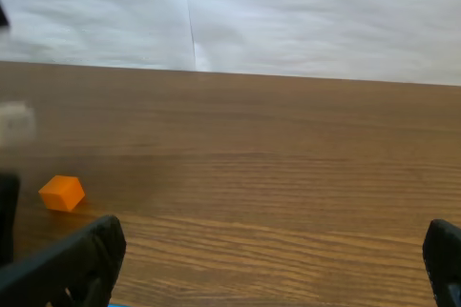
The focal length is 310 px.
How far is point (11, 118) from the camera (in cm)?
24.7
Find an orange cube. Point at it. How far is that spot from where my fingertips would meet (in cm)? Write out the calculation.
Where the fingertips would meet: at (272, 235), depth ≈ 9.9 cm
Orange cube: at (61, 194), depth ≈ 31.9 cm
Ahead = object depth − fingertip depth = 31.9 − 9.9 = 22.0 cm
Right of the fingertips ≈ -21.6 cm
Down from the fingertips ≈ 2.6 cm
Distance = √(ahead² + right² + down²) = √(22.0² + (-21.6)² + 2.6²) = 30.9 cm
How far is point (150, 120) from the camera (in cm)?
49.2
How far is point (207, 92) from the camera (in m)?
0.574
